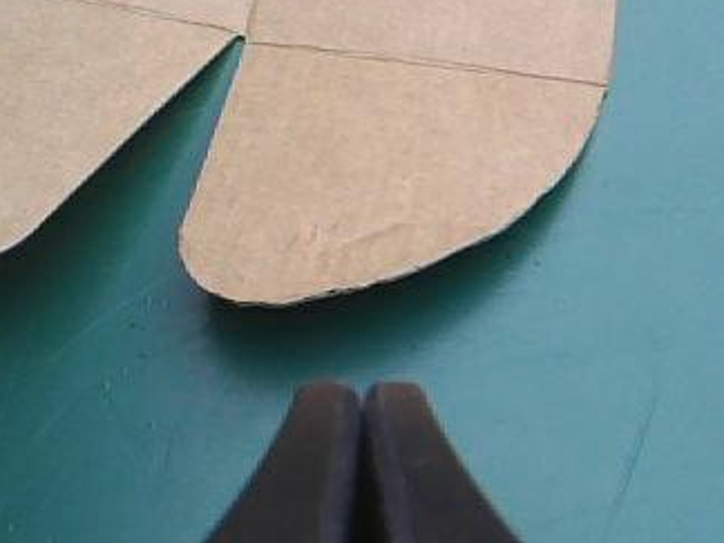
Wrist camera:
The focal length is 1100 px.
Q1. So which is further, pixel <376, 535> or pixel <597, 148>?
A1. pixel <597, 148>

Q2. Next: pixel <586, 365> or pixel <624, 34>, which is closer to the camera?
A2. pixel <586, 365>

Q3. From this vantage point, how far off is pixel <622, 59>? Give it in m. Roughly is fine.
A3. 0.29 m

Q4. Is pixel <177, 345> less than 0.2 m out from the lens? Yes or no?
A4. no

